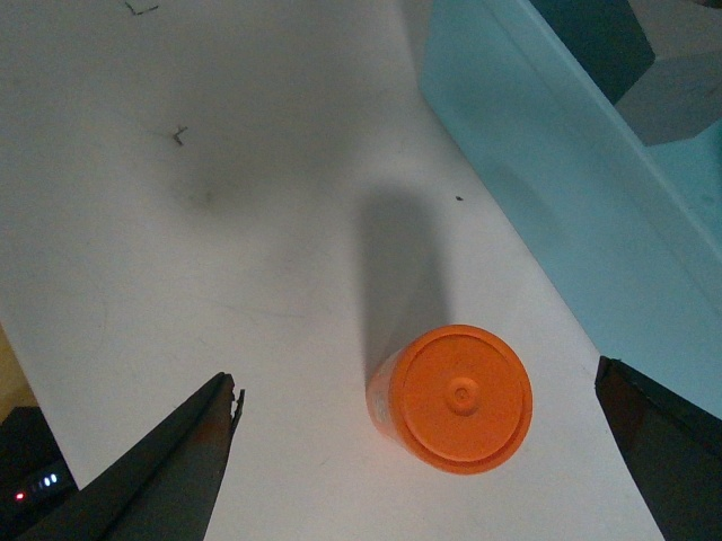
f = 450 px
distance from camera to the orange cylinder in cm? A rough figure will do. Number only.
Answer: 14
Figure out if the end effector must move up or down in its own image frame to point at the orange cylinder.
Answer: down
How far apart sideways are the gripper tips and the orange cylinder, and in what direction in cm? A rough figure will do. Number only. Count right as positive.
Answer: +2
